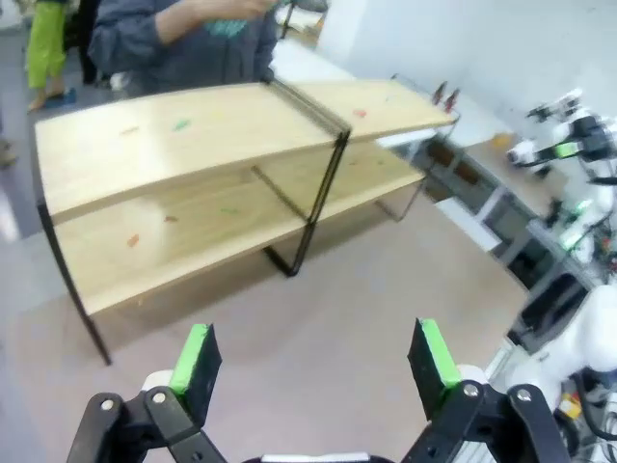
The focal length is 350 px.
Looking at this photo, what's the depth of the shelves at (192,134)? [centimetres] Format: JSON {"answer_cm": 41.2}
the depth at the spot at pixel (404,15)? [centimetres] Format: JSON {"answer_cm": 204.5}
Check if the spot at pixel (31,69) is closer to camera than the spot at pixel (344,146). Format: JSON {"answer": false}
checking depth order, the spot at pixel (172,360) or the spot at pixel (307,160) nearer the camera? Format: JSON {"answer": "spot at pixel (172,360)"}
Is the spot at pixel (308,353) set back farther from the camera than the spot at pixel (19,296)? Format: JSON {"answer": false}
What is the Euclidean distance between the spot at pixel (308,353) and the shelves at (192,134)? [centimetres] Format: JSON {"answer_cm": 43.3}
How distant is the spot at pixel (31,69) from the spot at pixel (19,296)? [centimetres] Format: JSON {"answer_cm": 170.6}
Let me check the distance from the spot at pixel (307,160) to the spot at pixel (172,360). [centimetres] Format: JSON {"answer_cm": 50.2}
